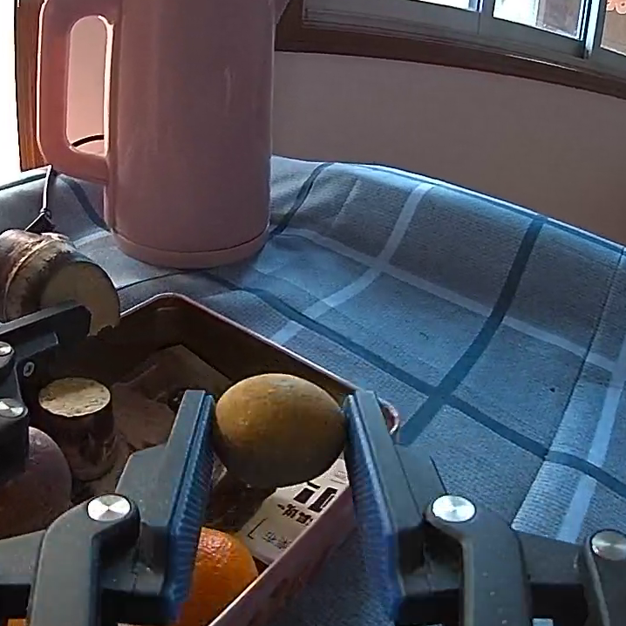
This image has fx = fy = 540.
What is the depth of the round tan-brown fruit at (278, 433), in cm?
11.5
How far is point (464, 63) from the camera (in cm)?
126.4
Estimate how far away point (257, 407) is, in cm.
10.7
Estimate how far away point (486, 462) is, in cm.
25.4
